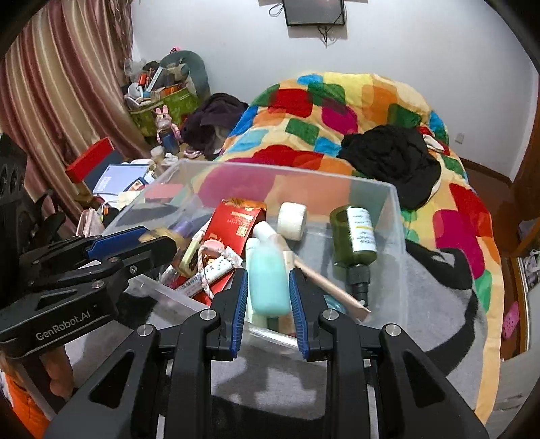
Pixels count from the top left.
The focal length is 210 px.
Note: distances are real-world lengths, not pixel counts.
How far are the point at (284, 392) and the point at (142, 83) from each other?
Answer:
2.172 m.
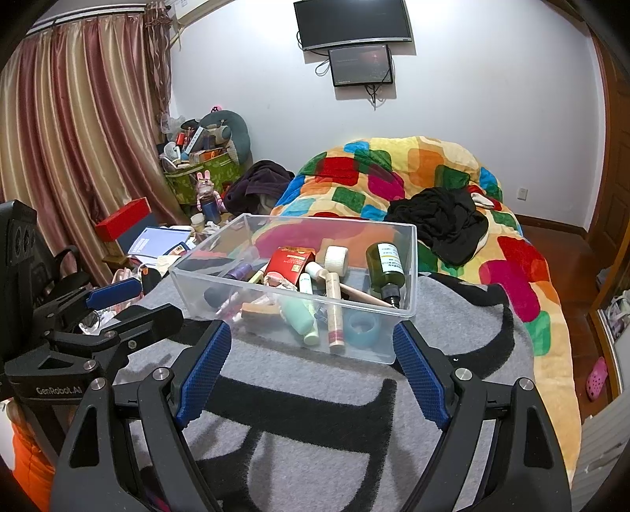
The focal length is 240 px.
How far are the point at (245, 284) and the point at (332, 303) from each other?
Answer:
0.081 m.
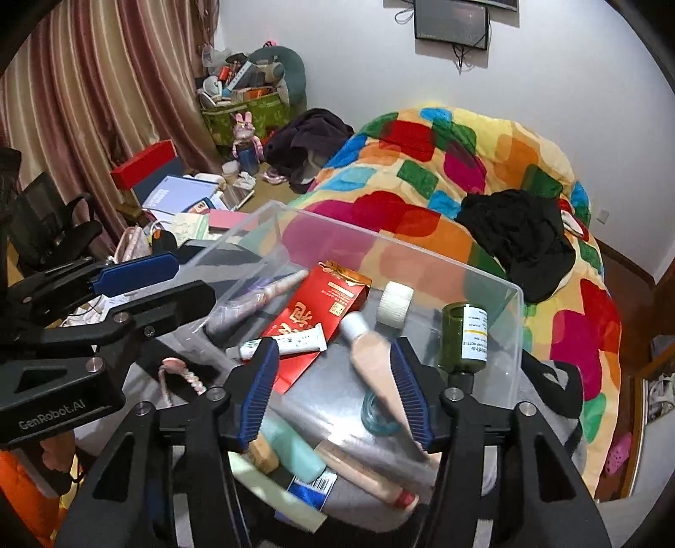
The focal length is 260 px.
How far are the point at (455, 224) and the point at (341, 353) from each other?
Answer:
0.353 m.
